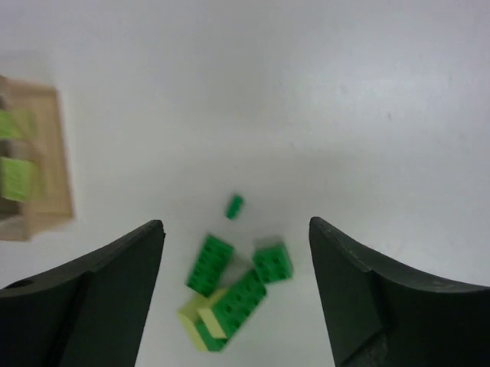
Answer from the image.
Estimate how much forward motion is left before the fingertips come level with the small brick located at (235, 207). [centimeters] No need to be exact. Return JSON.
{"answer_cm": 9}
